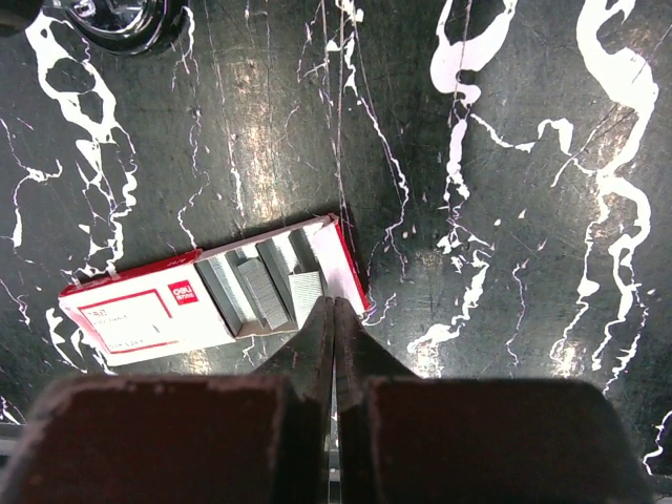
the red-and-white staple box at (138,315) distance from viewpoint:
168 mm
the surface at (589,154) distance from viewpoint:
127 mm
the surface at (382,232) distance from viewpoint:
149 mm
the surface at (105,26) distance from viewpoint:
122 mm
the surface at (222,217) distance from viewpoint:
155 mm
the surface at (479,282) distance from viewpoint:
153 mm
